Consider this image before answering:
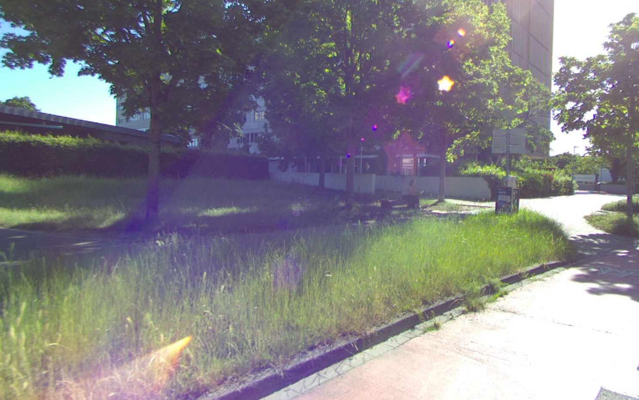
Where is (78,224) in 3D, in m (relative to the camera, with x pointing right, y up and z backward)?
(-5.23, -0.50, -9.20)

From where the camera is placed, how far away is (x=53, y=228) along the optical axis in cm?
901

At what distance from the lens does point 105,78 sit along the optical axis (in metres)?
9.31

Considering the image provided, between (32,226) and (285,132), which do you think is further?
(285,132)

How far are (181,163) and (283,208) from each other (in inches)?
606

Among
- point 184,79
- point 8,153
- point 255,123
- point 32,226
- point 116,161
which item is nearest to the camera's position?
point 184,79

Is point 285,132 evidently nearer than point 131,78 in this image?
No

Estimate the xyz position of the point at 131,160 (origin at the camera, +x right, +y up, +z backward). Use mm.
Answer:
(-10751, 2166, -24193)

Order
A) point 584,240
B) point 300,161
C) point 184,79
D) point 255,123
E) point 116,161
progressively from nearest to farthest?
point 184,79
point 584,240
point 116,161
point 300,161
point 255,123

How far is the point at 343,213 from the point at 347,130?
332 centimetres

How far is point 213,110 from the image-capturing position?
353 inches

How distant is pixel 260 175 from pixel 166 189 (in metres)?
16.6

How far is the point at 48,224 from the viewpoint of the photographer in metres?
9.19

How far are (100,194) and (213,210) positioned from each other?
20.2 feet

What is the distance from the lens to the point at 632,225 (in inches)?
488

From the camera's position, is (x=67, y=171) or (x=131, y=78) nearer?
(x=131, y=78)

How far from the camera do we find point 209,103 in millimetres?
9327

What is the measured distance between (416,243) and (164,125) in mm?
8426

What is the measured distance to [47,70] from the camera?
9327 millimetres

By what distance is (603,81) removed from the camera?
14897 millimetres

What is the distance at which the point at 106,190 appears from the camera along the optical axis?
16546 mm

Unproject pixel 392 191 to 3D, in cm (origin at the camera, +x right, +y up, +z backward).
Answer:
(492, 57, -2874)

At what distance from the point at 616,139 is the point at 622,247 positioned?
8.43 metres
